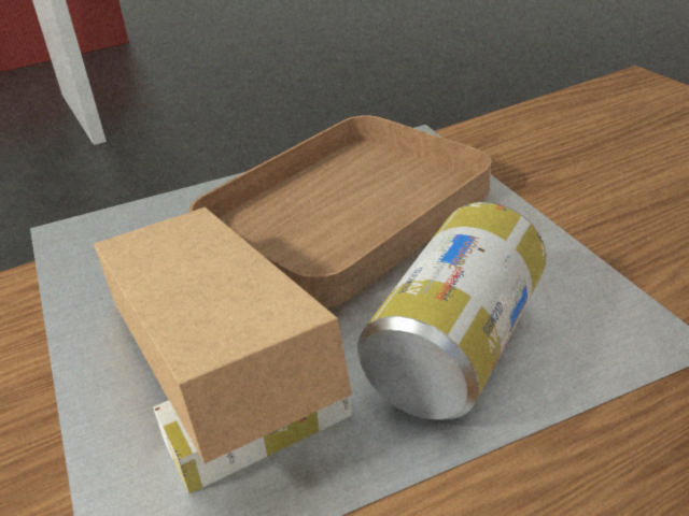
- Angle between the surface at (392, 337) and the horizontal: 90 deg
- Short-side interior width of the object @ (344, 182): 14.0 cm
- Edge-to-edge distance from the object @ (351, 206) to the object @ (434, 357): 3.3 cm
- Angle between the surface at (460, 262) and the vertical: 86 deg
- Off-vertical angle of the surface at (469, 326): 49 deg
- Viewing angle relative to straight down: 54 deg
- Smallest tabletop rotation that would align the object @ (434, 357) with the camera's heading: 31 deg
